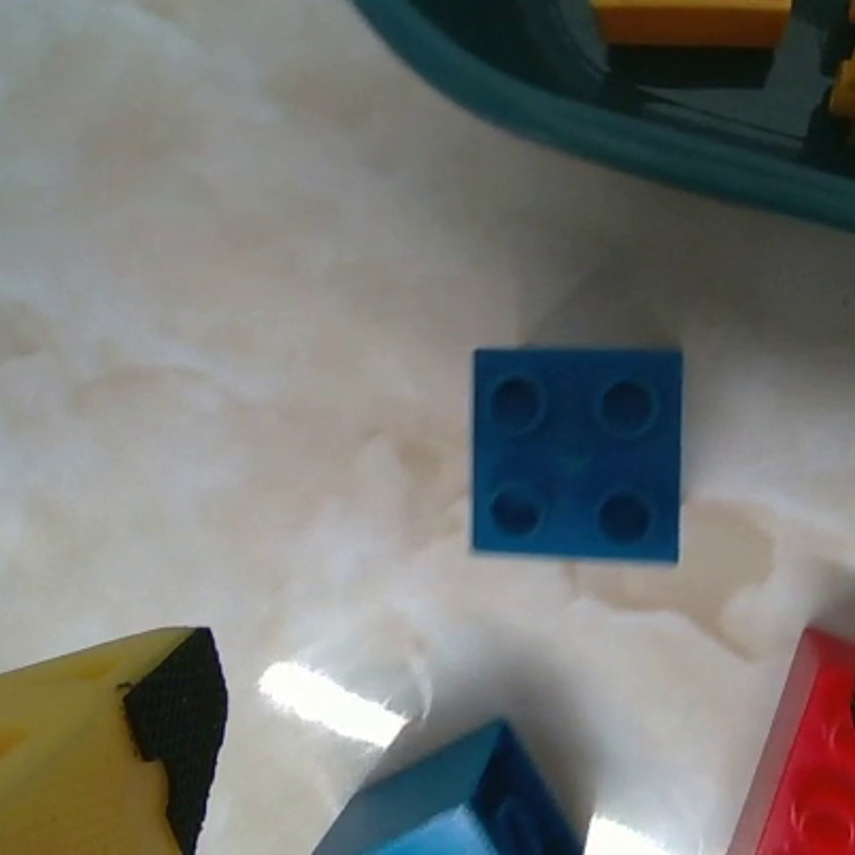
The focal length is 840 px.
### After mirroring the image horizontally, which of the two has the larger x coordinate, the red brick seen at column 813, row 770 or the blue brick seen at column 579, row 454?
the blue brick

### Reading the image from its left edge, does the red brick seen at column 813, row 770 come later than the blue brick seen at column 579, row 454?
yes

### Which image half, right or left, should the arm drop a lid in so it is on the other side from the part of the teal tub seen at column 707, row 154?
left

